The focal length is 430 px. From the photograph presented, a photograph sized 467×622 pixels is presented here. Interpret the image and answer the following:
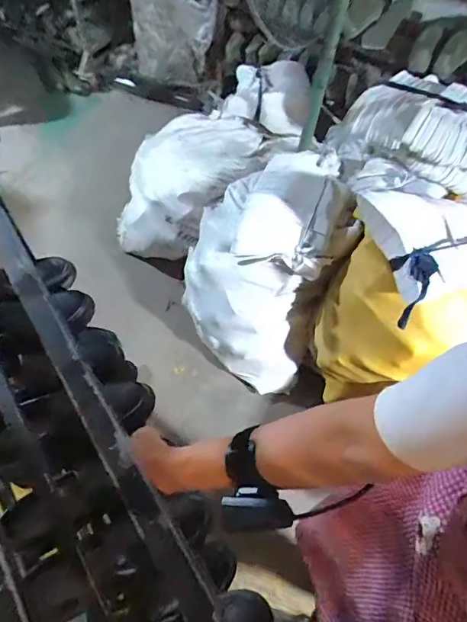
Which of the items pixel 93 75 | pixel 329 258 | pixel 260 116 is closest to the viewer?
pixel 329 258

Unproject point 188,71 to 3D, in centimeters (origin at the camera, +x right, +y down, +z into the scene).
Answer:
(-22.0, -118.2, 210.7)

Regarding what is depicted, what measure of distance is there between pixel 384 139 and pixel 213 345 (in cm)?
79.2

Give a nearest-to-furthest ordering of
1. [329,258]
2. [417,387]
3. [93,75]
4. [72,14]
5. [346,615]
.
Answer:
[417,387] < [346,615] < [329,258] < [72,14] < [93,75]

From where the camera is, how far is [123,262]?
1634mm

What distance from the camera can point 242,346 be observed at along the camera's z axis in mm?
1331

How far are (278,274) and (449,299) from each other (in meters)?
0.45

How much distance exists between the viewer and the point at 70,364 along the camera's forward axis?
0.34 metres

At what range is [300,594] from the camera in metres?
1.11

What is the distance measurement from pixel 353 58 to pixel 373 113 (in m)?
0.66

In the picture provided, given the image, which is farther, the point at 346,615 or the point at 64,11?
the point at 64,11

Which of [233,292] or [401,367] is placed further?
[233,292]

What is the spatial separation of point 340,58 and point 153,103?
1107 millimetres

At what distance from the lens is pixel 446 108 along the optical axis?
1173 millimetres

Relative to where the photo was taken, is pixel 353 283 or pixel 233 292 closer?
pixel 353 283

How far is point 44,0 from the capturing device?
2083 millimetres

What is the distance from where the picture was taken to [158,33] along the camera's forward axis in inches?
78.58

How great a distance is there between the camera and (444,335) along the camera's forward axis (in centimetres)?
99.6

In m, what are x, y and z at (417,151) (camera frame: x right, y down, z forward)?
(0.507, -0.442, 1.183)

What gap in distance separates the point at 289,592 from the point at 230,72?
2051 millimetres

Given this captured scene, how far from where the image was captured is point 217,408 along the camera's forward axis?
1359 millimetres

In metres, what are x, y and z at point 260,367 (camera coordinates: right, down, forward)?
(0.087, 0.180, 1.371)

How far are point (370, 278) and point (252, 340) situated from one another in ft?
1.39
